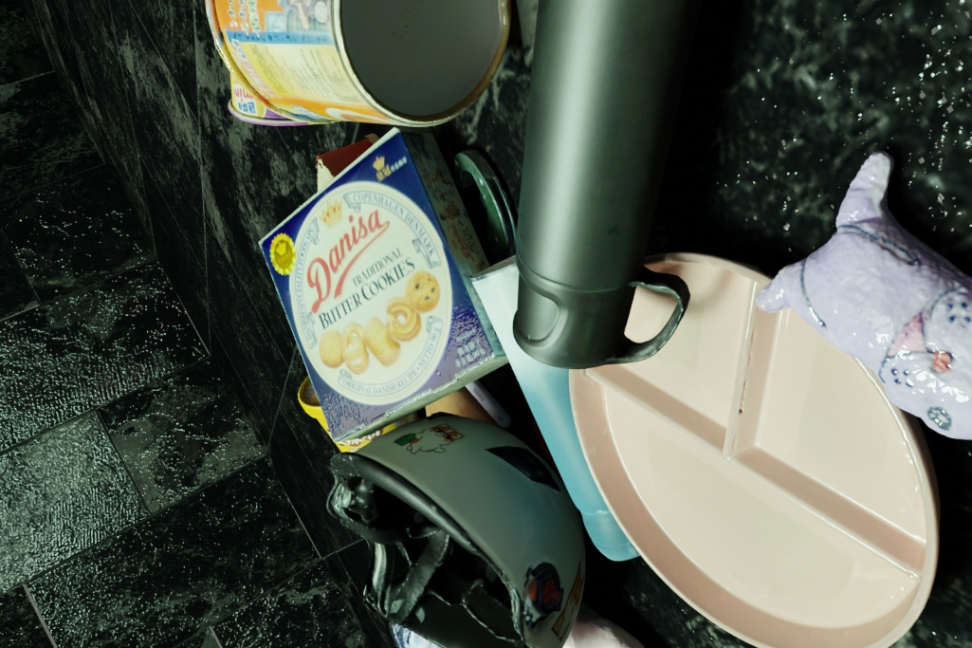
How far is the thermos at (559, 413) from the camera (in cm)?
58.4
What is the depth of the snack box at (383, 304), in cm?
66.1
